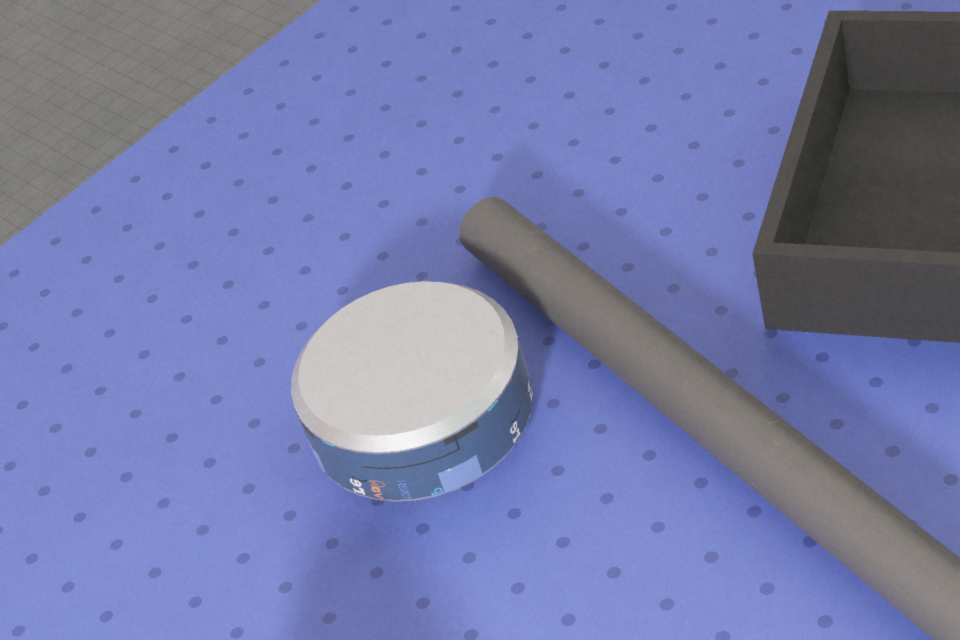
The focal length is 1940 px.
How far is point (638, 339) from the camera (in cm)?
69.6
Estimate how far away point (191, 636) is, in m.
0.68
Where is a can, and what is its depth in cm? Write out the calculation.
Location: (413, 391)
Edge pixels: (303, 427), (522, 354)
Apparent size = √((522 - 303)² + (427 - 354)²) = 231 px
Actual size ≈ 8.2 cm
Depth = focal length × actual size / apparent size = 1940 × 8.2 / 231 = 68.9 cm
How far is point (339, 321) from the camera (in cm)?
72.4
